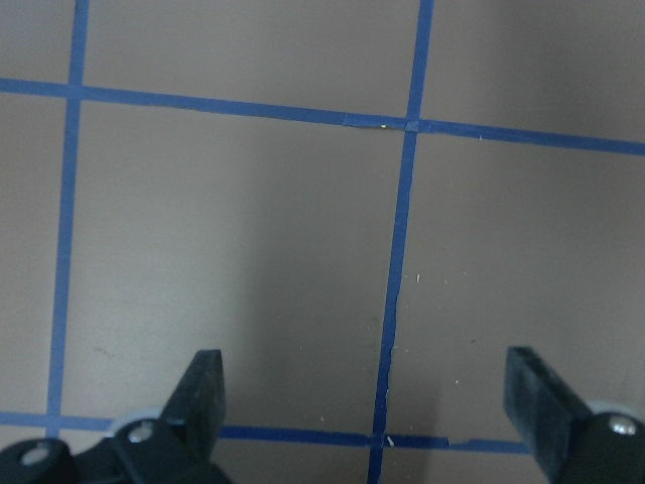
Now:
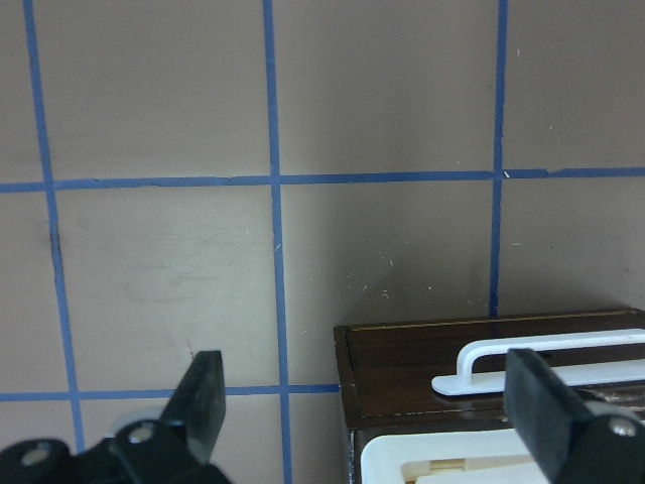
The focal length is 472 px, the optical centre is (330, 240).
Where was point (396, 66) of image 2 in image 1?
[243, 279]
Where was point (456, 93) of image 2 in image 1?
[325, 323]
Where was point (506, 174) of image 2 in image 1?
[389, 439]
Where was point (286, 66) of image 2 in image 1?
[85, 264]
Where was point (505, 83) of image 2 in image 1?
[395, 315]
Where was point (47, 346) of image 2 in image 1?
out of view
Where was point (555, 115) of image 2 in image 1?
[462, 364]
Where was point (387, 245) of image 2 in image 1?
out of view
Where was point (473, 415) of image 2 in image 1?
out of view
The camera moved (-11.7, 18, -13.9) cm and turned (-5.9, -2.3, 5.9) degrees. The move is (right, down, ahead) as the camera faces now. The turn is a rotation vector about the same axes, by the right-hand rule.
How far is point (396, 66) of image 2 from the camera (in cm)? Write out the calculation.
Same point in image 1: (243, 279)
Lens distortion: small
Corrected for the turn = (243, 279) rotated by (5.9, 2.3, -5.9) degrees = (265, 238)
Disparity in y = 238 − 66 = 172 px
Pixels from centre = 238 − 240 = -2 px
Depth = (focal length × move down − pixels from centre × move ahead) ÷ disparity = (472 × 18 − (-2) × (-13.9)) ÷ 172 = (8496 − 27.8) ÷ 172 = 8468.2 ÷ 172 = 49.2 cm
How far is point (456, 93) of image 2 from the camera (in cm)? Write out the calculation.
Same point in image 1: (325, 323)
Lens distortion: small
Corrected for the turn = (325, 323) rotated by (5.9, 2.3, -5.9) degrees = (350, 273)
Disparity in y = 273 − 93 = 180 px
Pixels from centre = 273 − 240 = 33 px
Depth = (focal length × move down − pixels from centre × move ahead) ÷ disparity = (472 × 18 − 33 × (-13.9)) ÷ 180 = (8496 − (-458.7)) ÷ 180 = 8954.7 ÷ 180 = 49.7 cm
